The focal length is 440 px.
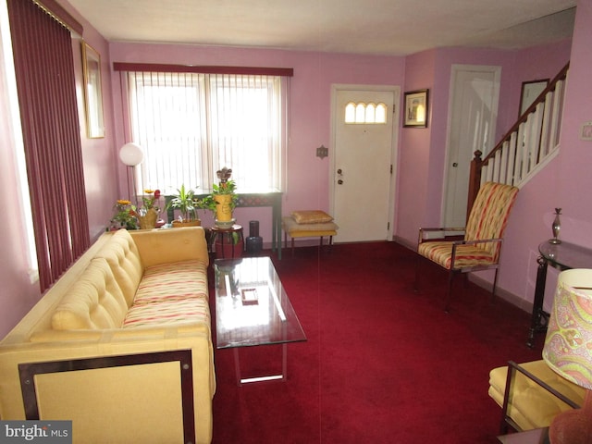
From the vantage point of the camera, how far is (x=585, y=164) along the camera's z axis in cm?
320

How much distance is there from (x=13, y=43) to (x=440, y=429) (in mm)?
3105

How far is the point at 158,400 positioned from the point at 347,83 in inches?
190

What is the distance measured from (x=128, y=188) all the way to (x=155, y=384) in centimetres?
391

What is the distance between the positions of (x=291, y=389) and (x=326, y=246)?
3351 mm

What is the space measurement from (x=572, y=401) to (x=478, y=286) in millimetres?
2994

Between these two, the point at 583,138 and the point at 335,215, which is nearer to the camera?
the point at 583,138

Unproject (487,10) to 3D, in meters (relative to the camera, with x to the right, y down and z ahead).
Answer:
(1.60, -1.76, 3.64)

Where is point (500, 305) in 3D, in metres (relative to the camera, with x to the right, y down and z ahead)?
(1.91, 0.78, 4.08)

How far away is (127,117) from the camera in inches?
204

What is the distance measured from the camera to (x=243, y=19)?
399 cm

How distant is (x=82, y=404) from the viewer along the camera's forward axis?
1.86 meters

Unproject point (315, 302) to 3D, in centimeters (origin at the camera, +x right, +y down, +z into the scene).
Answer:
(19, 76, 412)

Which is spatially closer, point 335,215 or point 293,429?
point 293,429

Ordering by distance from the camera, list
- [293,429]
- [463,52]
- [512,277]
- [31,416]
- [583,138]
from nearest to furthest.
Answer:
[31,416]
[293,429]
[583,138]
[512,277]
[463,52]

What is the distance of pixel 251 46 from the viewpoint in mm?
5305

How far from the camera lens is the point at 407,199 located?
603 cm

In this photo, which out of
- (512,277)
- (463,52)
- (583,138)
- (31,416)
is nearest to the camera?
(31,416)

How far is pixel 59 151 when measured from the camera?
115 inches

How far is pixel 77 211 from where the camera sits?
10.7 feet

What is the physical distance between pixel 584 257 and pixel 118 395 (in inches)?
116

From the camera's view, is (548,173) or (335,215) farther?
(335,215)

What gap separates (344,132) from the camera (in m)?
5.92
